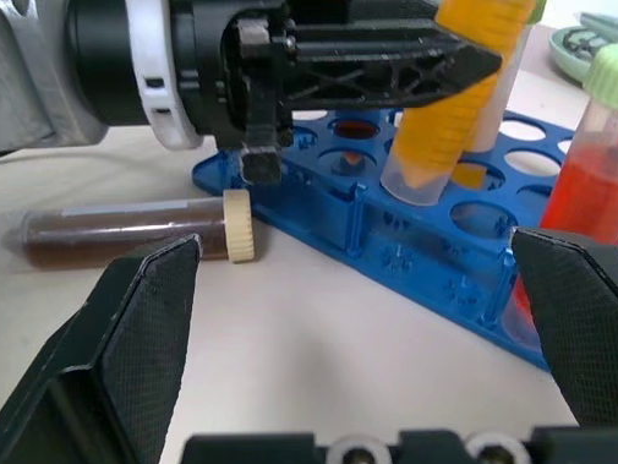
How much greater is the camera distance to point (x=99, y=158) than to the blue rack near (x=443, y=258)?
Answer: About 0.096 m.
is the camera less than 0.38 m away from point (x=186, y=102)
Reply YES or NO.
Answer: YES.
Now find how far the blue rack near (x=443, y=258) is from point (x=219, y=63).
Answer: About 0.121 m.
Next: point (x=416, y=169) or point (x=251, y=446), which is closer to the camera?
Answer: Point (x=251, y=446).
